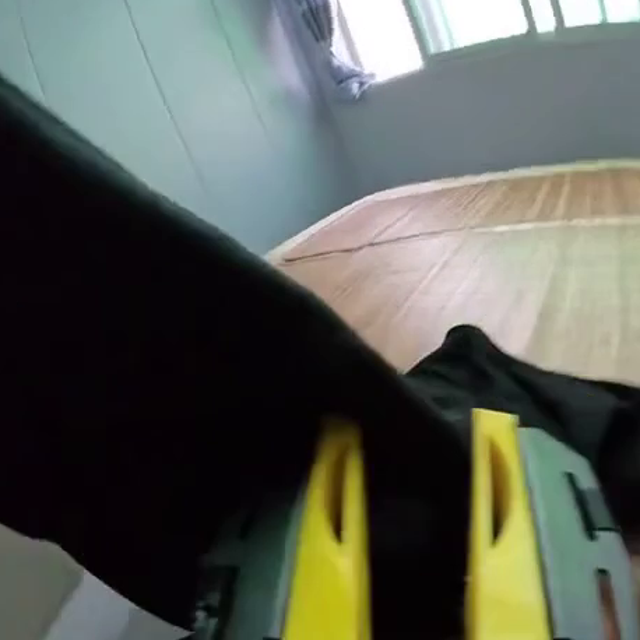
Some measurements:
the point at (408, 132) depth from viewpoint (cm)	265
the point at (484, 243) distance from viewpoint (cm)	88
the point at (468, 190) or the point at (192, 112) in front	point at (468, 190)
the point at (119, 154) or the point at (411, 160) nearer camera	point at (119, 154)
camera range to the point at (274, 214) (cm)	261
